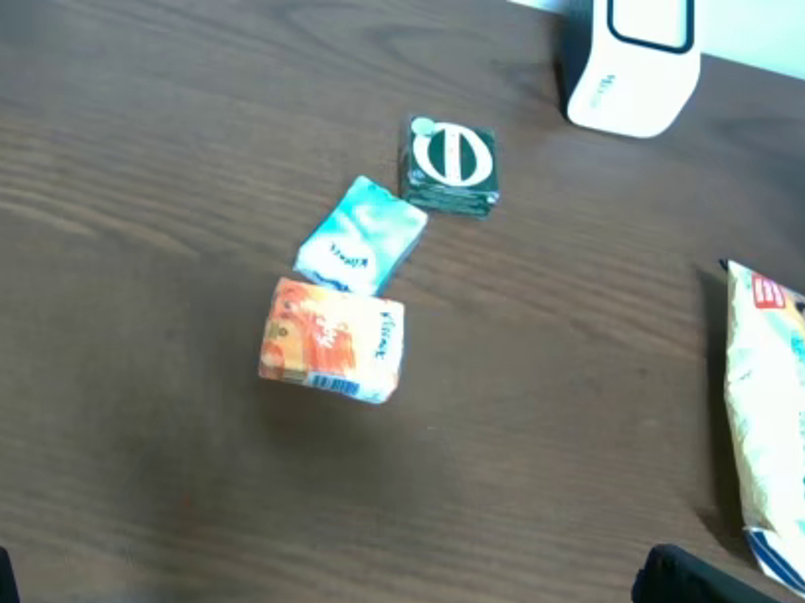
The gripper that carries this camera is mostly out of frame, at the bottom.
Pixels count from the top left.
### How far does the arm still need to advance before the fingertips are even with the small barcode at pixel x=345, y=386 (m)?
0.234

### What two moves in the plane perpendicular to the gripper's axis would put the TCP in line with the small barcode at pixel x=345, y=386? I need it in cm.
1.3 to the right, 9.4 down

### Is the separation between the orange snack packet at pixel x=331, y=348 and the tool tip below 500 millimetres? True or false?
True

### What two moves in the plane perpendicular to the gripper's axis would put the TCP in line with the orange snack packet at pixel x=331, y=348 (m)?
0.005 to the right, 0.075 down

